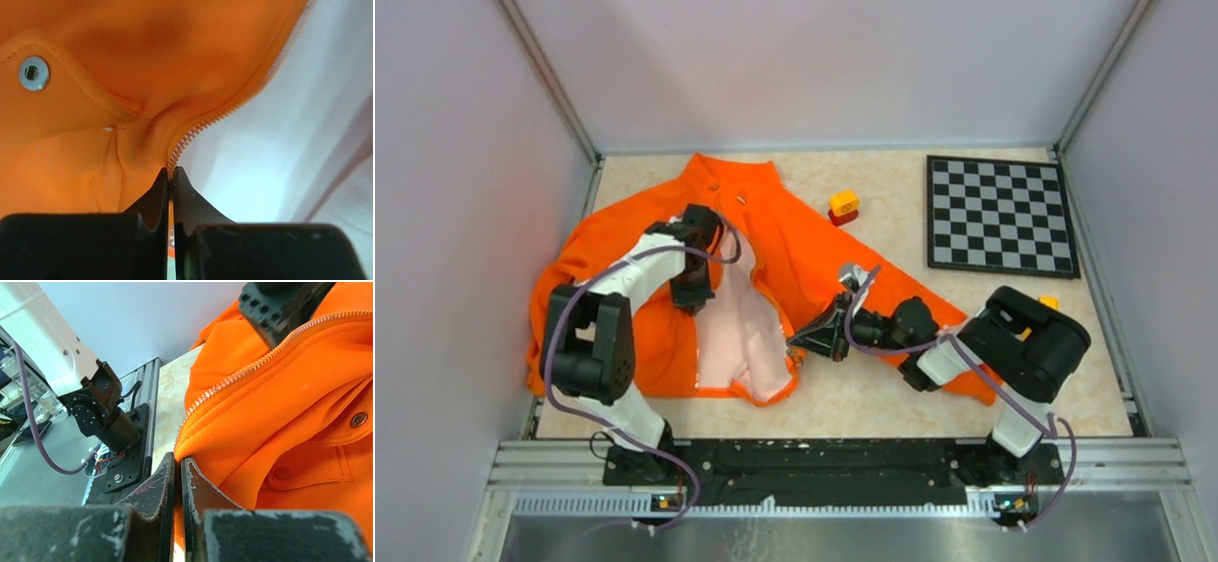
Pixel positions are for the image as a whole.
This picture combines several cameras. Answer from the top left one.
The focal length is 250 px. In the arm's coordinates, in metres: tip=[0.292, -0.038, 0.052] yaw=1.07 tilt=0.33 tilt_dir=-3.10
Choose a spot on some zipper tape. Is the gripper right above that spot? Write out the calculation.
Zipper tape: pixel (195, 131)
Where the gripper would land: (182, 137)
Gap right in the picture ≈ 0.011 m
Gap up in the picture ≈ 0.025 m
Picture right, in the arm's axes = (cos(yaw), sin(yaw)) = (cos(1.07), sin(1.07)) = (0.480, 0.877)
Picture up, in the arm's axes = (-sin(yaw), cos(yaw)) = (-0.877, 0.480)
Move = gap right × picture right + gap up × picture up = 0.011 × (0.480, 0.877) + 0.025 × (-0.877, 0.480) = (-0.017, 0.022) m
Goal = tip + move = (0.292, -0.038) + (-0.017, 0.022) = (0.275, -0.016) m
Distance to move = √((-0.017)² + 0.022²) = 0.028 m
Lined up (within 0.02 m)? 0.028 ≥ 0.02, so no
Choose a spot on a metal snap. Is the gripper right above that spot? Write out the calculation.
Metal snap: pixel (33, 72)
Where the gripper would land: (182, 137)
Gap right in the picture ≈ -0.073 m
Gap up in the picture ≈ 0.057 m
Picture right, in the arm's axes = (cos(yaw), sin(yaw)) = (cos(1.07), sin(1.07)) = (0.480, 0.877)
Picture up, in the arm's axes = (-sin(yaw), cos(yaw)) = (-0.877, 0.480)
Move = gap right × picture right + gap up × picture up = -0.073 × (0.480, 0.877) + 0.057 × (-0.877, 0.480) = (-0.085, -0.037) m
Goal = tip + move = (0.292, -0.038) + (-0.085, -0.037) = (0.207, -0.075) m
Distance to move = √((-0.085)² + (-0.037)²) = 0.093 m
Lined up (within 0.02 m)? 0.093 ≥ 0.02, so no
